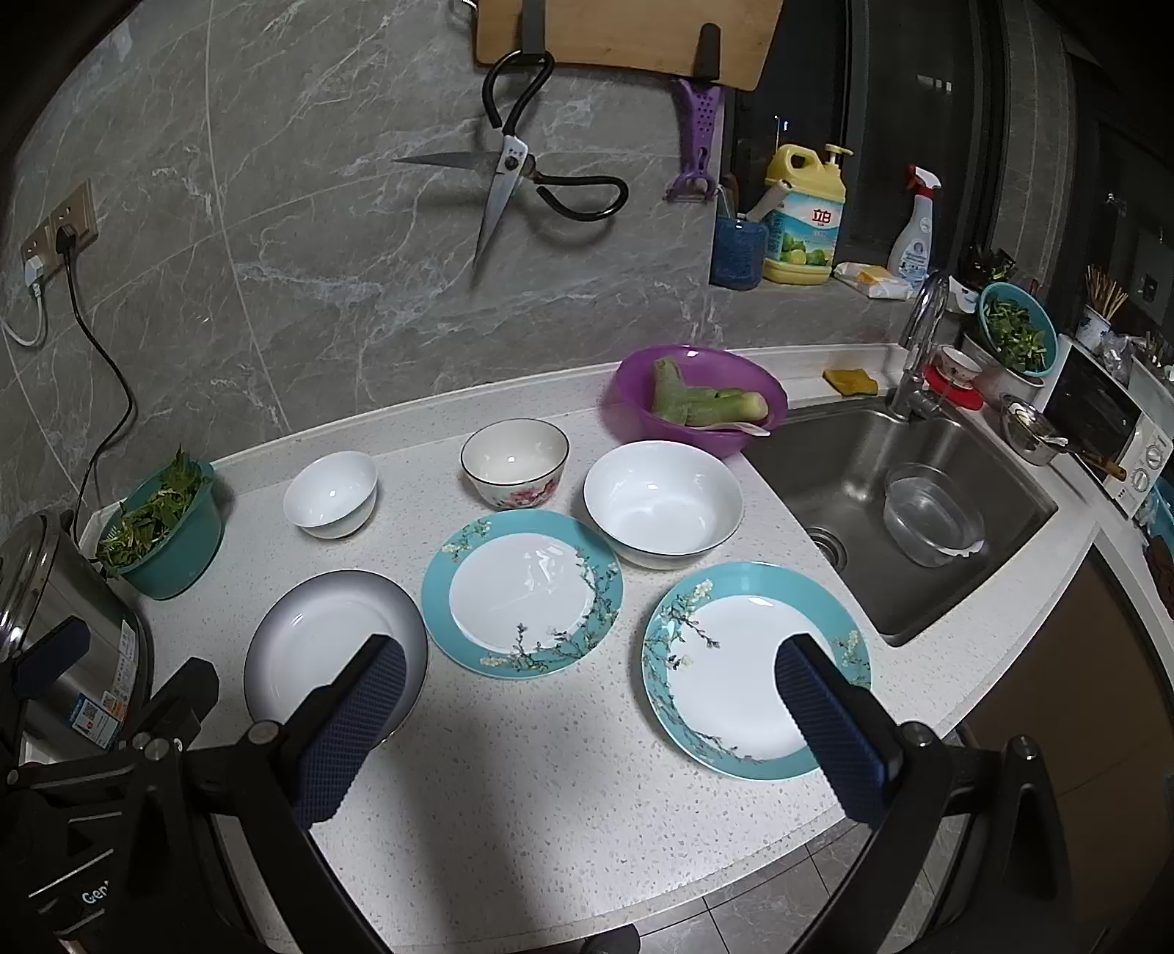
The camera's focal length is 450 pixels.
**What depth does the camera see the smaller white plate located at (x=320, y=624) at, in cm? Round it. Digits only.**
37

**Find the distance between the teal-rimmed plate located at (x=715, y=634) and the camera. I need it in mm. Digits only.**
374

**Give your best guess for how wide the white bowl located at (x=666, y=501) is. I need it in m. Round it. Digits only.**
0.15

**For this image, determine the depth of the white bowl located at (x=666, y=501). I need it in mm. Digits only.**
496

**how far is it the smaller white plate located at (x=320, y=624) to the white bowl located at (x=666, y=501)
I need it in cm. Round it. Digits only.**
39

